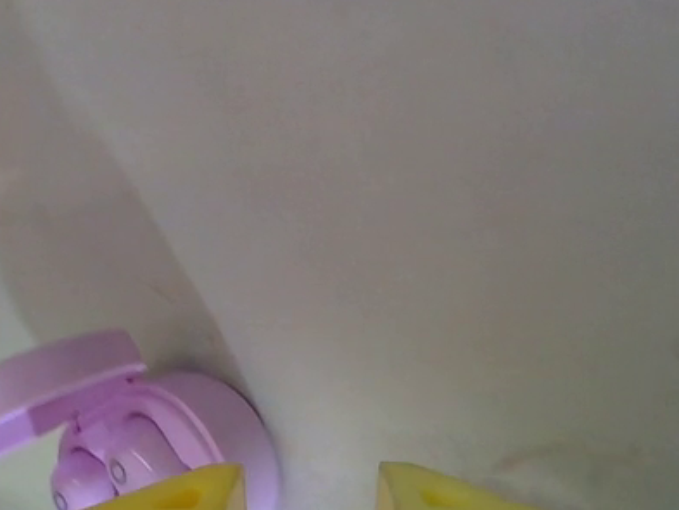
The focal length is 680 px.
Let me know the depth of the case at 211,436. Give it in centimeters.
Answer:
12.0cm.
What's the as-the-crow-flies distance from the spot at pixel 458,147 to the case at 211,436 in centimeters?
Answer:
6.6cm.
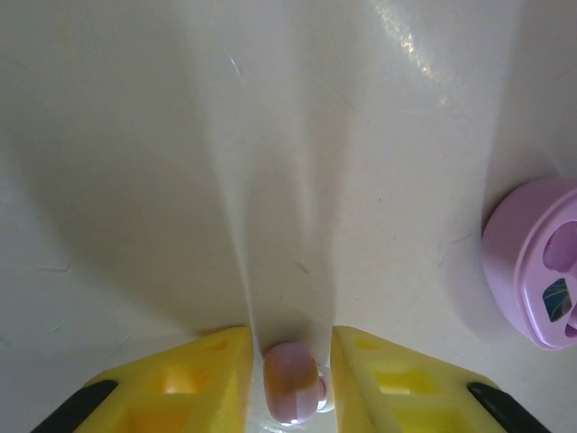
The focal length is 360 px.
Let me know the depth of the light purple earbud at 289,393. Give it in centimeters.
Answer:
8.6cm.
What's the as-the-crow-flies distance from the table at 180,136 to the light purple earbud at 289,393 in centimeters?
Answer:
6.5cm.
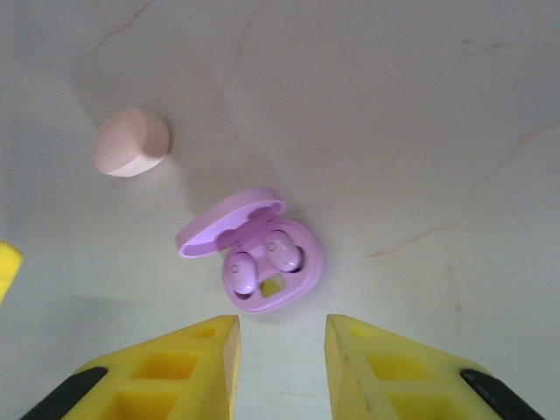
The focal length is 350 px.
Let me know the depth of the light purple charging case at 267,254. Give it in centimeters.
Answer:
17.0cm.
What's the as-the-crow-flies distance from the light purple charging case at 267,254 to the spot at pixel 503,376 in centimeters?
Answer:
11.2cm.
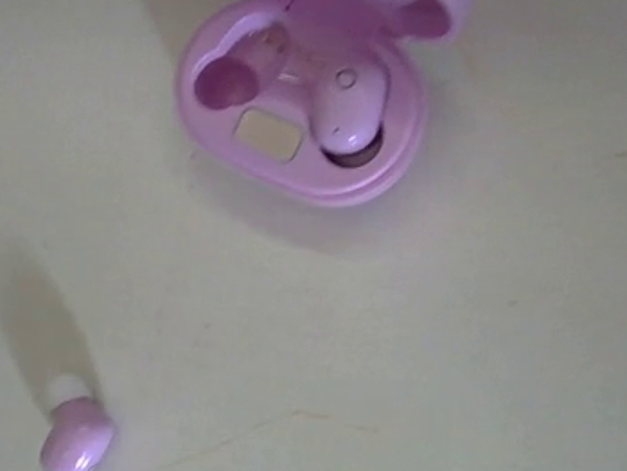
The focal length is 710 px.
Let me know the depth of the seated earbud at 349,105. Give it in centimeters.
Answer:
15.2cm.
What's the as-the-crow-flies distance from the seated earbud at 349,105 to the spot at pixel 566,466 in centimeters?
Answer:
8.9cm.
